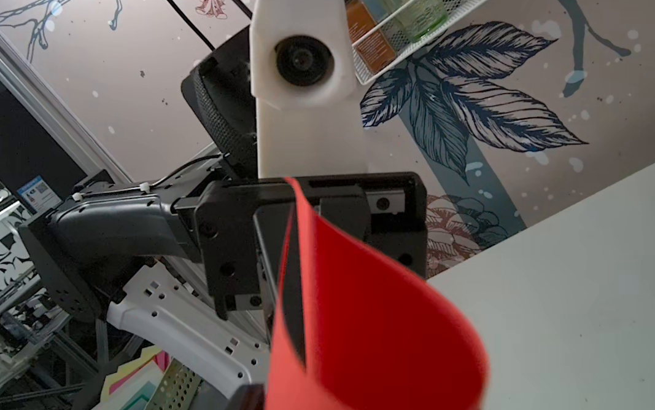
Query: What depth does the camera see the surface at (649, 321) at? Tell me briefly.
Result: The estimated depth of the surface at (649, 321) from the camera is 41.9 cm.
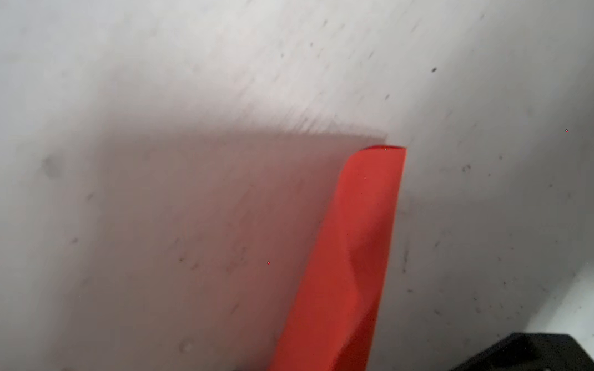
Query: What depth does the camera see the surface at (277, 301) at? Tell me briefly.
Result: The estimated depth of the surface at (277, 301) from the camera is 9.7 cm.
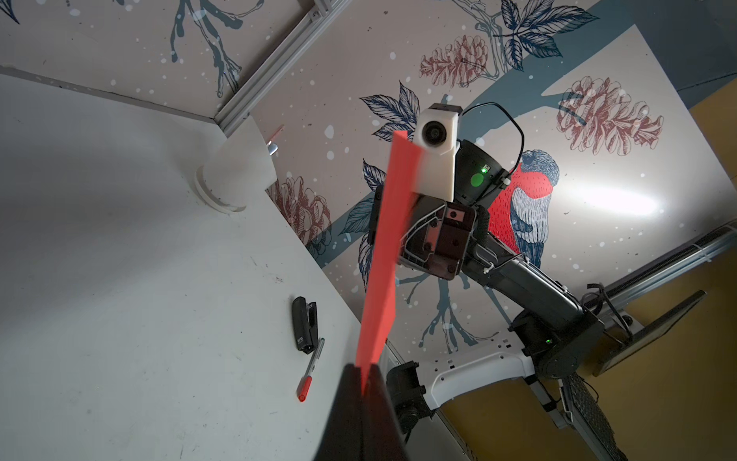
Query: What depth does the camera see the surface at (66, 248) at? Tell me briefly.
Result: The estimated depth of the surface at (66, 248) from the camera is 29.6 cm.
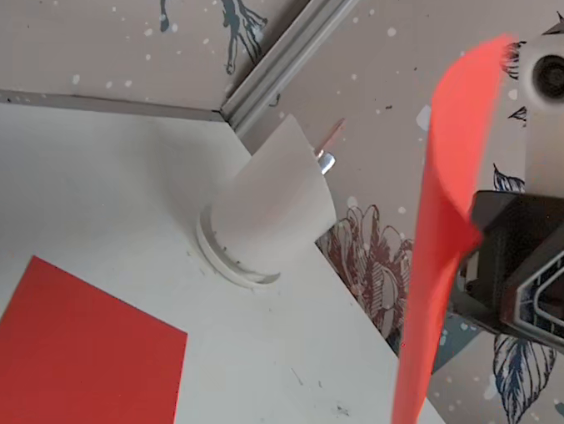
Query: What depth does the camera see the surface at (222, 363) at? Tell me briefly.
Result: The estimated depth of the surface at (222, 363) from the camera is 57.3 cm.
